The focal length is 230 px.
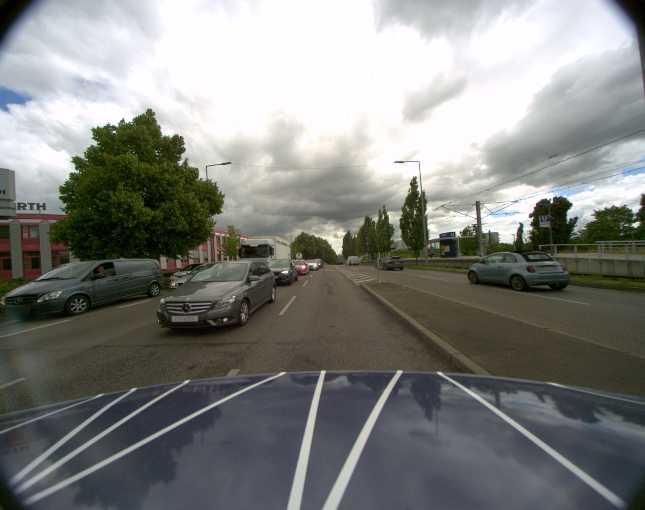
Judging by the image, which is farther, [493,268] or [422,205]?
[422,205]

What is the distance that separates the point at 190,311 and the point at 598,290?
11735mm

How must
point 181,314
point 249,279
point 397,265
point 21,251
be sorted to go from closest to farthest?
point 181,314 < point 249,279 < point 397,265 < point 21,251

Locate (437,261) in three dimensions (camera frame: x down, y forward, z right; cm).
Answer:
(53, 3157, 1589)

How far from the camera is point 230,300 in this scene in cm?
493

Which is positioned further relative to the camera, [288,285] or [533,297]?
[288,285]

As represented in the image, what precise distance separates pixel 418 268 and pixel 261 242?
1535 cm

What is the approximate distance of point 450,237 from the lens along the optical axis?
31.1m

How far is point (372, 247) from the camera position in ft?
140

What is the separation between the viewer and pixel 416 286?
37.8ft

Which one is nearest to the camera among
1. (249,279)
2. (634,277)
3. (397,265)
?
(249,279)

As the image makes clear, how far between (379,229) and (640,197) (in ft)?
109

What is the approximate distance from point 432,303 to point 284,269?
27.5 feet

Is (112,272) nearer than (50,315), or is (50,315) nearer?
(50,315)

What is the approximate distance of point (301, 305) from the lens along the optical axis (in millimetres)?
7957

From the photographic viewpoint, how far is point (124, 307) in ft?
29.2

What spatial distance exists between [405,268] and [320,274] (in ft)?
26.9

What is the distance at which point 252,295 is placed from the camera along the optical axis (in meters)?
5.99

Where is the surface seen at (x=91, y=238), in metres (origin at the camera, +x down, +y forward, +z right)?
(-1.03, 12.50, -12.80)

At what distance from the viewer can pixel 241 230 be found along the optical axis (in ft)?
181

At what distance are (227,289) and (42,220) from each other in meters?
35.5

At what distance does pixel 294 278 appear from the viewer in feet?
46.3

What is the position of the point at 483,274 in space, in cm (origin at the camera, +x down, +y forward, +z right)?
(76, 1007, 712)
